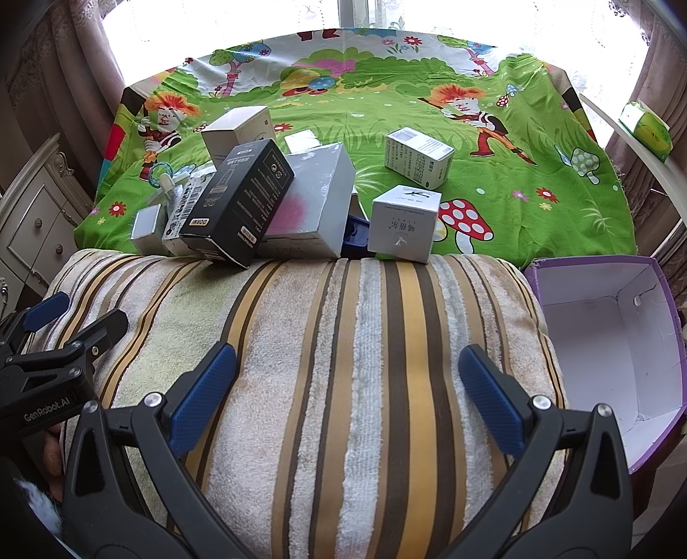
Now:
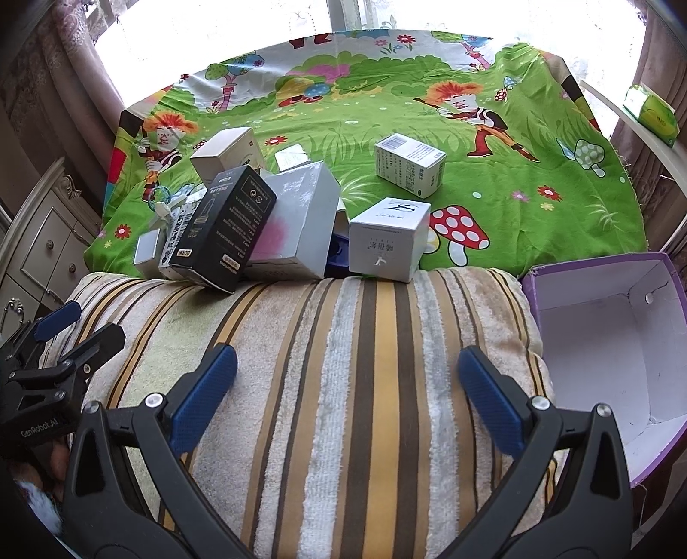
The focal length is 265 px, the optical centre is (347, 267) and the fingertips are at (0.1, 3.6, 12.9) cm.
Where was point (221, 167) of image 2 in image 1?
[236, 141]
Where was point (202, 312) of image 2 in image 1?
[214, 286]
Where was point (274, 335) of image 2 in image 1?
[298, 309]
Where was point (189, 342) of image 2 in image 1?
[202, 318]
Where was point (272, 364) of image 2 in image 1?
[299, 339]
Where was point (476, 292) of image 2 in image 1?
[490, 275]
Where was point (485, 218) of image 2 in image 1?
[488, 213]
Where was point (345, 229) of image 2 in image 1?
[359, 212]
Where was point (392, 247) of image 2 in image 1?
[414, 227]
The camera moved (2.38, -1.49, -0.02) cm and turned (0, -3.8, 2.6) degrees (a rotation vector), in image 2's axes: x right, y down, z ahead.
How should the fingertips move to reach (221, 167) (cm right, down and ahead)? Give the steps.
Match in image 1: (236, 141)
Lens distortion: large, but it has little effect on this depth
Corrected for the turn = (236, 141) rotated by (0, 3.8, -2.6) degrees = (251, 149)
Parallax in x = 251 - 221 = 30 px
Pixels from centre = 251 - 347 = -96 px
Depth = (focal length · move right - pixels from centre · move ahead) / parallax = (265 · 2.38 - (-96) · (-0.02)) / 30 = (630.7 - 1.92) / 30 = 628.78 / 30 = 21.0 cm
Right of the camera ≈ -11.5 cm
Down from the camera ≈ -9.1 cm
Offset = (right, down, depth) - fingertips = (-11.5, -9.1, 21.0) - (0.1, 3.6, 12.9) = (-11.6, -12.7, 8.1) cm
Between the fingers? no
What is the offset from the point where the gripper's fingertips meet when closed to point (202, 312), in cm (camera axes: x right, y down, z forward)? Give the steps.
Match in image 1: (214, 286)
Lens distortion: too large to triangulate
Estimated depth ≈ 14.5 cm
Right of the camera ≈ -9.0 cm
Down from the camera ≈ 2.8 cm
Offset = (right, down, depth) - fingertips = (-9.0, 2.8, 14.5) - (0.1, 3.6, 12.9) = (-9.1, -0.8, 1.6) cm
Between the fingers? no
